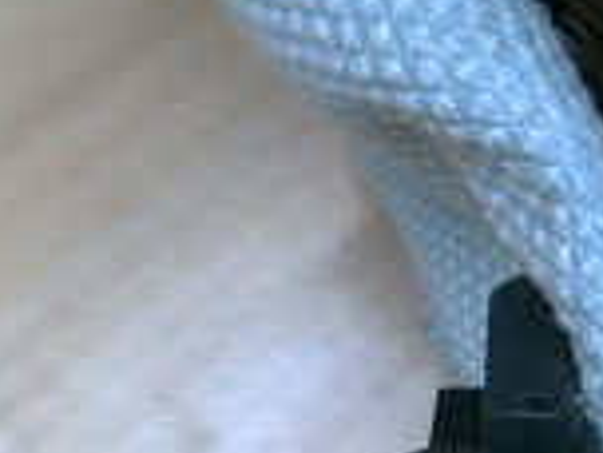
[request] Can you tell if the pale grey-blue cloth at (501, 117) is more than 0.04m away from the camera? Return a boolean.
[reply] true
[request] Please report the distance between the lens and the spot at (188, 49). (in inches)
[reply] 6.4in
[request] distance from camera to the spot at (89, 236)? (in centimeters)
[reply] 15.4cm
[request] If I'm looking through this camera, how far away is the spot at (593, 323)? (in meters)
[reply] 0.082m
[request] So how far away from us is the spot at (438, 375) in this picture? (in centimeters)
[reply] 13.6cm
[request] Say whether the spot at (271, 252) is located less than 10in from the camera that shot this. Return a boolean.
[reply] true
